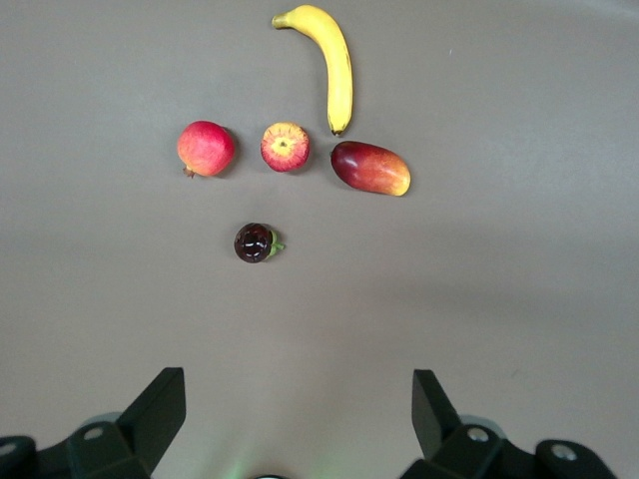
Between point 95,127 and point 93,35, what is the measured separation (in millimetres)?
135

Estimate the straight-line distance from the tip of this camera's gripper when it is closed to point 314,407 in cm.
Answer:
56.5

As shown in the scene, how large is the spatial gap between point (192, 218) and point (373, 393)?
42.9 cm

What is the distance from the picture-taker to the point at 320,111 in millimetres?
589

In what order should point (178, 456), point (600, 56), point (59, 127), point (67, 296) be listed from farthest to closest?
point (178, 456) → point (67, 296) → point (59, 127) → point (600, 56)

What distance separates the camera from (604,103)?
56.7 cm

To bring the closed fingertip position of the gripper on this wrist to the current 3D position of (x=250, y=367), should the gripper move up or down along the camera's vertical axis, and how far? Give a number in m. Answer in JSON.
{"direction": "down", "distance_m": 0.154}

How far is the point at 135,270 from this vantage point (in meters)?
0.651

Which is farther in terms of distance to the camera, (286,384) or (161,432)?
(286,384)

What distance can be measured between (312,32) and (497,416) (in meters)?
0.689

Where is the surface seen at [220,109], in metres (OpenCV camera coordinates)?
(-0.158, -0.208, 0.596)

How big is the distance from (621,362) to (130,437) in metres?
0.776

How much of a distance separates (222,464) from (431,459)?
0.747 m

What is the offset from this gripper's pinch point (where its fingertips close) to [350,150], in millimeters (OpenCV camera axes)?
(51, -196, 388)

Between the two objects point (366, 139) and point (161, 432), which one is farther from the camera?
point (366, 139)

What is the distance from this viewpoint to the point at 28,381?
69.8 centimetres

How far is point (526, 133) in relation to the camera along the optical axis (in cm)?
57.9

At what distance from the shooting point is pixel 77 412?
27.81 inches

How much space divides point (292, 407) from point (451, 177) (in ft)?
1.562

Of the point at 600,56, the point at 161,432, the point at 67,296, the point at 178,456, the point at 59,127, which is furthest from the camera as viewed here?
the point at 178,456

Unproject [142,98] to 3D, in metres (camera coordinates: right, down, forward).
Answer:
(-0.281, -0.227, 0.598)

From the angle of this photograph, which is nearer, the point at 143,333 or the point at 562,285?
the point at 562,285

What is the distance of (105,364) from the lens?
68.6 cm

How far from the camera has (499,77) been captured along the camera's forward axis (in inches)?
22.33

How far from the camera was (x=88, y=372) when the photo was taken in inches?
27.19

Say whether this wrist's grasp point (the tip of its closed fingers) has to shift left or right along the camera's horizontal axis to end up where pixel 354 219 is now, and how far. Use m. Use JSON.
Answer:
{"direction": "right", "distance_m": 0.062}

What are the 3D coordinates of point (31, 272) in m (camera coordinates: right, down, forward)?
(-0.501, 0.050, 0.660)
